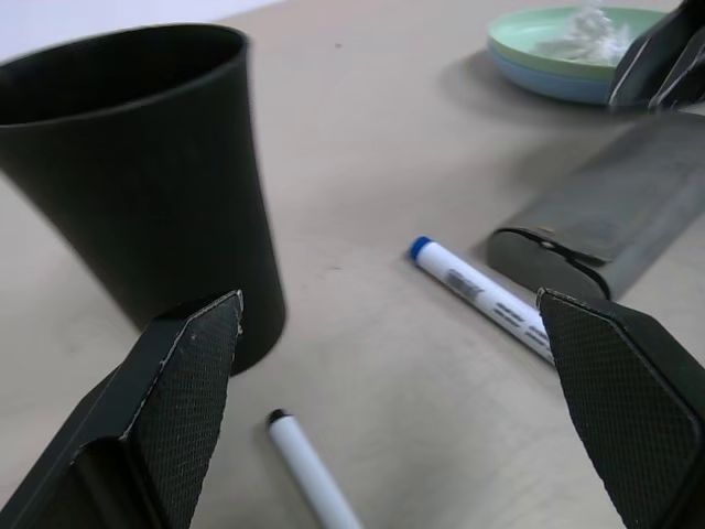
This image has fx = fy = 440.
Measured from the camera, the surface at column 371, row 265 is 22.1 centimetres away.
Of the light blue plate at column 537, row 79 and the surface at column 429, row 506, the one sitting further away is the light blue plate at column 537, row 79.
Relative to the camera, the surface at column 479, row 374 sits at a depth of 16.9 centimetres.
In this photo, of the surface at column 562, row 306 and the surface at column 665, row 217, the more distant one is the surface at column 665, row 217.
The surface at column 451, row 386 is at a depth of 16.7 centimetres.
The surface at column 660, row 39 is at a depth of 19.4 centimetres.
